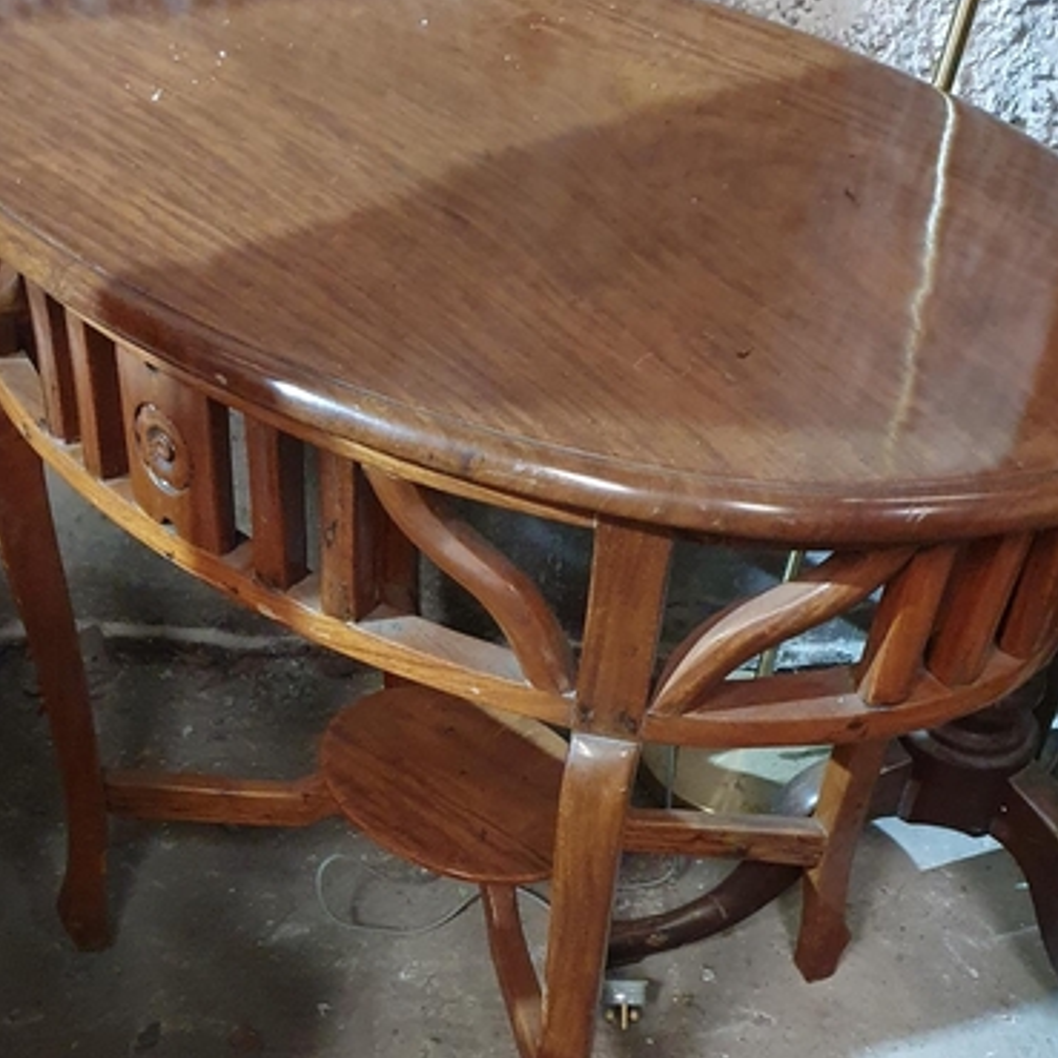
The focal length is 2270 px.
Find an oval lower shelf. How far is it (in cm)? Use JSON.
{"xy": [448, 784], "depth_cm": 188.3}
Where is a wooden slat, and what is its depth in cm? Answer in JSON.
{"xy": [293, 603], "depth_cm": 147.3}
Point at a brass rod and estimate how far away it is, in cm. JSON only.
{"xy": [967, 4], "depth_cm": 173.1}
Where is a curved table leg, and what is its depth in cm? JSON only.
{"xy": [47, 637], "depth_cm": 185.8}
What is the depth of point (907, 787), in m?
1.965
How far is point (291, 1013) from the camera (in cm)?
203.9
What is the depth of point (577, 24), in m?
1.705
